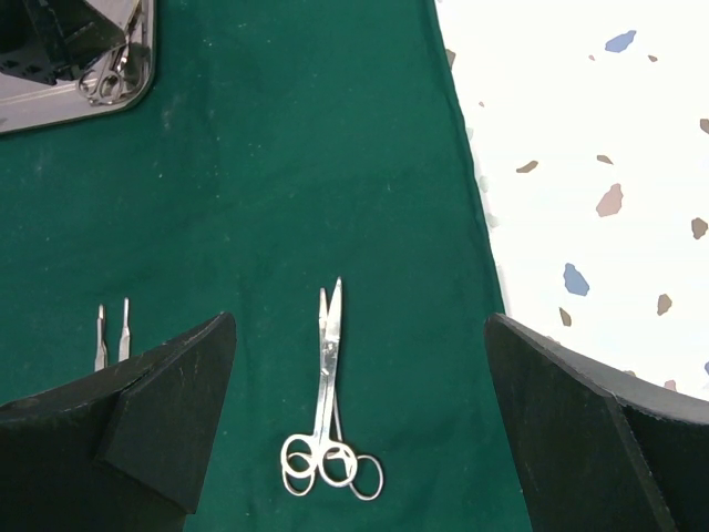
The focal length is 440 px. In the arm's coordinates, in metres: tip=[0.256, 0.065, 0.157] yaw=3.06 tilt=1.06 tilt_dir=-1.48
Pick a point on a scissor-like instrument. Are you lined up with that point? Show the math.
Scissor-like instrument: pixel (324, 448)
Spot straight below the gripper: (425, 333)
Offset right in the image ≈ -0.069 m
Offset up in the image ≈ -0.077 m
Image right, in the arm's axes = (cos(yaw), sin(yaw)) = (cos(3.06), sin(3.06)) = (-0.997, 0.082)
Image up, in the arm's axes = (-sin(yaw), cos(yaw)) = (-0.082, -0.997)
Move = offset right × image right + offset up × image up = -0.069 × (-0.997, 0.082) + (-0.077) × (-0.082, -0.997) = (0.075, 0.071) m
Goal = tip + move = (0.256, 0.065) + (0.075, 0.071) = (0.331, 0.136) m
Distance to move = √(0.075² + 0.071²) = 0.103 m
Lined up (within 0.02 m)? 0.103 ≥ 0.02, so no
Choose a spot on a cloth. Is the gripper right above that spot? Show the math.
Cloth: pixel (291, 157)
Spot straight below the gripper: (425, 333)
Offset right in the image ≈ -0.095 m
Offset up in the image ≈ 0.129 m
Image right, in the arm's axes = (cos(yaw), sin(yaw)) = (cos(3.06), sin(3.06)) = (-0.997, 0.082)
Image up, in the arm's axes = (-sin(yaw), cos(yaw)) = (-0.082, -0.997)
Move = offset right × image right + offset up × image up = -0.095 × (-0.997, 0.082) + 0.129 × (-0.082, -0.997) = (0.084, -0.136) m
Goal = tip + move = (0.256, 0.065) + (0.084, -0.136) = (0.340, -0.071) m
Distance to move = √(0.084² + (-0.136)²) = 0.160 m
Lined up (within 0.02 m)? 0.160 ≥ 0.02, so no
